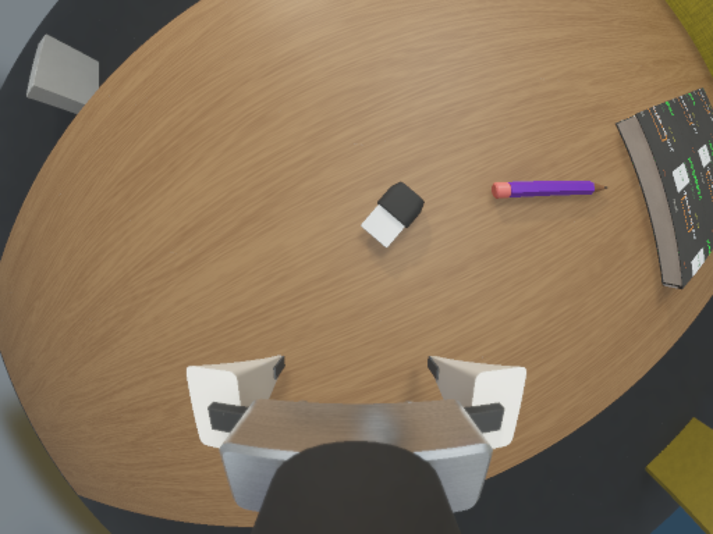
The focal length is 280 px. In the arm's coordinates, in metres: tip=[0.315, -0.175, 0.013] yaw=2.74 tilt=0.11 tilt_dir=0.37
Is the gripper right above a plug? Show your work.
Plug: at (393, 213)
Going straight down, the gripper lands at: (359, 345)
Gap right in the image ≈ 0.020 m
Gap up in the image ≈ 0.083 m
Image right, in the arm's axes = (cos(yaw), sin(yaw)) = (cos(2.74), sin(2.74)) = (-0.920, 0.391)
Image up, in the arm's axes = (-sin(yaw), cos(yaw)) = (-0.391, -0.920)
Move = gap right × image right + gap up × image up = 0.020 × (-0.920, 0.391) + 0.083 × (-0.391, -0.920) = (-0.051, -0.069) m
Goal = tip + move = (0.315, -0.175) + (-0.051, -0.069) = (0.264, -0.244) m
Length of the move = √((-0.051)² + (-0.069)²) = 0.086 m
Lined up (within 0.02 m)? 0.086 ≥ 0.02, so no
